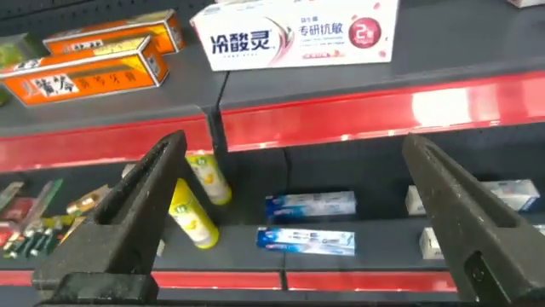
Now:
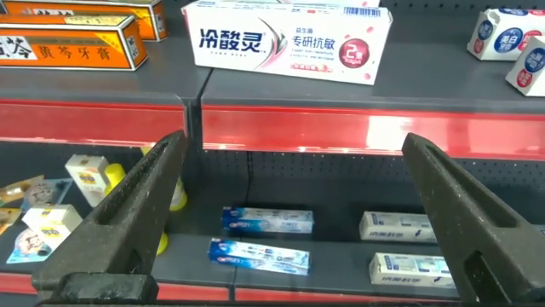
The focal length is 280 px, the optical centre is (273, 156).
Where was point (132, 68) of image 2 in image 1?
[156, 85]
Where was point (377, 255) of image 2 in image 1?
[426, 230]
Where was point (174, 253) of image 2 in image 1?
[225, 244]
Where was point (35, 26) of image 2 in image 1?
[72, 63]
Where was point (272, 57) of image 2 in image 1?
[283, 51]
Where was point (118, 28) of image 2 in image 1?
[138, 51]
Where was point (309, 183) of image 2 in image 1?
[348, 163]
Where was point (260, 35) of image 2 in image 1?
[267, 32]
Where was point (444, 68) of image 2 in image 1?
[473, 27]
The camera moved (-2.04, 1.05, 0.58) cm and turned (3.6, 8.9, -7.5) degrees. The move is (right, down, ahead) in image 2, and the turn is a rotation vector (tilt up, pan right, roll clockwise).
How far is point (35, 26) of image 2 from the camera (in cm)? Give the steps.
Match in image 1: (72, 63)
Lens distortion: small
Corrected for the turn = (72, 63) rotated by (-3.6, -8.9, 7.5) degrees = (19, 40)
Parallax in x = 19 - 35 = -16 px
Pixels from centre = 19 - 273 = -254 px
Depth = (focal length * move right - pixels from centre * move ahead) / parallax = (280 * (-2.04) - (-254) * 0.58) / (-16) = (-571.2 - (-147.32)) / (-16) = -423.88 / (-16) = 26.5 cm
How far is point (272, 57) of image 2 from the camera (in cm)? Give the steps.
Match in image 1: (283, 51)
Lens distortion: small
Corrected for the turn = (283, 51) rotated by (-3.6, -8.9, 7.5) degrees = (252, 70)
Parallax in x = 252 - 272 = -20 px
Pixels from centre = 252 - 273 = -21 px
Depth = (focal length * move right - pixels from centre * move ahead) / parallax = (280 * (-2.04) - (-21) * 0.58) / (-20) = (-571.2 - (-12.18)) / (-20) = -559.02 / (-20) = 28.0 cm
